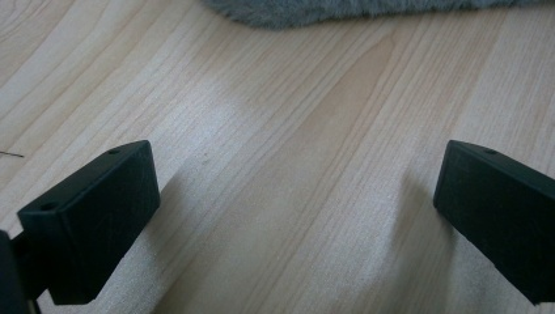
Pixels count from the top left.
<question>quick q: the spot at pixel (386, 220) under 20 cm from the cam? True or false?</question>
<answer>True</answer>
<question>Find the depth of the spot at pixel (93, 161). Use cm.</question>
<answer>6.9 cm, roughly.</answer>
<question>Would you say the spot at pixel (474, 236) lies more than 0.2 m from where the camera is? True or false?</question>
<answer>False</answer>
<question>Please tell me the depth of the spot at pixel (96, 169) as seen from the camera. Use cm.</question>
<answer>Around 6.5 cm.</answer>
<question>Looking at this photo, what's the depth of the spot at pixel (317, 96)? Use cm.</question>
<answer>Roughly 11.1 cm.</answer>
